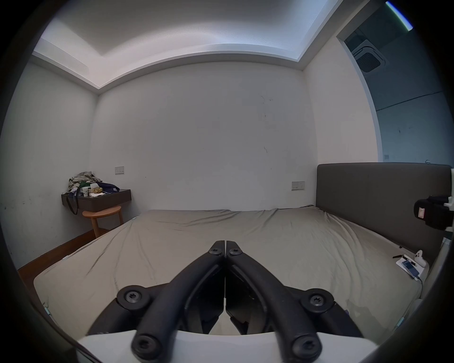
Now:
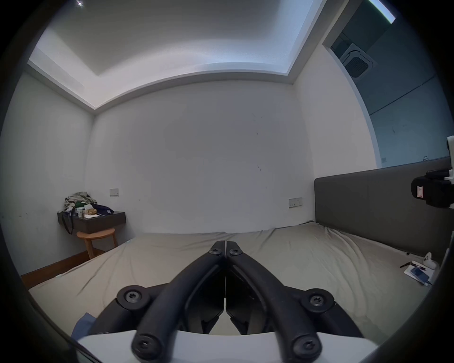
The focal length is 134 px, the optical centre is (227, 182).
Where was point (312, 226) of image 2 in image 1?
[312, 210]
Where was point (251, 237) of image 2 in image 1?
[255, 216]
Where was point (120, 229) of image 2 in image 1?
[125, 206]
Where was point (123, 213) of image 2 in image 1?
[129, 191]
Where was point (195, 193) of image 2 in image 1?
[201, 170]
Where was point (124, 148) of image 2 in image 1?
[130, 126]
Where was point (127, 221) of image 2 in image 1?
[132, 198]
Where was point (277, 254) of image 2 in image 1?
[279, 232]
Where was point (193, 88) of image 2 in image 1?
[202, 68]
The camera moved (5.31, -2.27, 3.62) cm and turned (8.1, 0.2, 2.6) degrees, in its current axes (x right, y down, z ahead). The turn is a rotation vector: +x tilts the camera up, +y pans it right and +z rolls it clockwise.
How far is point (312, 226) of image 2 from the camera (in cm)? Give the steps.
Match in image 1: (312, 210)
Lens distortion: too large to triangulate
Estimated depth ~ 117.6 cm
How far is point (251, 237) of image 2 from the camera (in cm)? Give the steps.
Match in image 1: (255, 216)
Lens distortion: small
With the camera's turn undone = (255, 216) rotated by (-8.1, -0.2, -2.6) degrees = (258, 236)
Parallax in x = 258 - 251 = 7 px, too small to triangulate
Estimated depth ~ 114.3 cm
